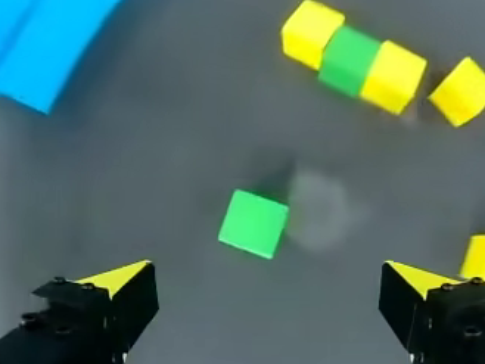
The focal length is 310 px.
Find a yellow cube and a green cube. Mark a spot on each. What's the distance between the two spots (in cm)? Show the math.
Yellow cube: pixel (465, 93), depth ≈ 16.6 cm
Green cube: pixel (255, 220), depth ≈ 15.8 cm
Offset in the image plane ≈ 14.5 cm
Depth offset = 16.6 − 15.8 = 0.8 cm
Distance = √(offset in the image plane² + depth offset²) = √(14.5² + 0.8²) = 14.5 cm
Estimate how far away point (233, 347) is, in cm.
17.0
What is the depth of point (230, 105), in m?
0.20
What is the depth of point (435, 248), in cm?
17.5
